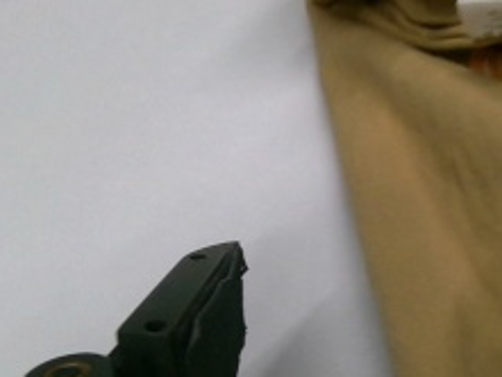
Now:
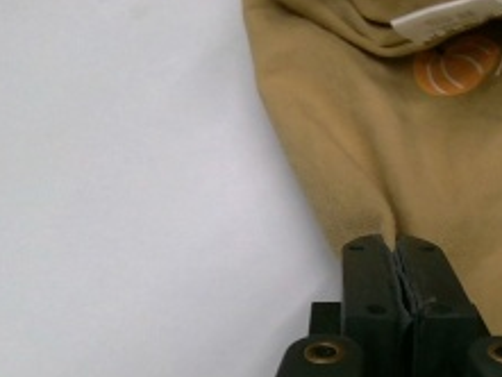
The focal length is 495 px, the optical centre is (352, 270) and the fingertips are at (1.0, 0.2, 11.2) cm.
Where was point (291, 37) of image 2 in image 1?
[344, 37]
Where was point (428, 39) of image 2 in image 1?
[481, 36]
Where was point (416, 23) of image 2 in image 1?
[481, 11]
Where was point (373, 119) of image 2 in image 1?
[423, 100]
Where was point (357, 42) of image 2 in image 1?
[408, 38]
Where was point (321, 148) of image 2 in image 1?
[366, 128]
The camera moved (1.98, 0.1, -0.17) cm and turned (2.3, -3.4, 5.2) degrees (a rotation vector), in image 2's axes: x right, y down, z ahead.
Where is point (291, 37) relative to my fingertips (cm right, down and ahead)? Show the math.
Match in image 1: (344, 37)
Lens distortion: small
Without the rotation = (344, 37) rotated by (-2.3, 3.4, -5.2) degrees = (353, 61)
Disparity in x = 353 - 291 = 62 px
Pixels from centre = 353 - 352 = 1 px
Depth = (focal length · move right - pixels from centre · move ahead) / disparity = (495 · 1.98 - 1 · (-0.17)) / 62 = (980.1 - (-0.17)) / 62 = 980.27 / 62 = 15.8 cm
Right of the camera = (x - centre x) · depth / focal length = (291 - 352) · 15.8 / 495 = -1.9 cm
Down from the camera = (y - centre y) · depth / focal length = (37 - 270) · 15.8 / 495 = -7.4 cm
From the fingertips = (right, down, depth) - fingertips = (-1.9, -7.4, 15.8) - (1.0, 0.2, 11.2) = (-2.9, -7.6, 4.6) cm
Between the fingers? no
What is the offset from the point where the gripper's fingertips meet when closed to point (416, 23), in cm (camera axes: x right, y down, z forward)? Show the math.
Match in image 1: (481, 11)
Lens distortion: small
Without the rotation = (481, 11) rotated by (-2.3, 3.4, -5.2) degrees = (487, 20)
Disparity in x = 487 - 416 = 71 px
Pixels from centre = 487 - 352 = 135 px
Depth = (focal length · move right - pixels from centre · move ahead) / disparity = (495 · 1.98 - 135 · (-0.17)) / 71 = (980.1 - (-22.95)) / 71 = 1003.05 / 71 = 14.1 cm
Right of the camera = (x - centre x) · depth / focal length = (416 - 352) · 14.1 / 495 = 1.8 cm
Down from the camera = (y - centre y) · depth / focal length = (23 - 270) · 14.1 / 495 = -7.0 cm
From the fingertips = (right, down, depth) - fingertips = (1.8, -7.0, 14.1) - (1.0, 0.2, 11.2) = (0.8, -7.2, 2.9) cm
Between the fingers? no
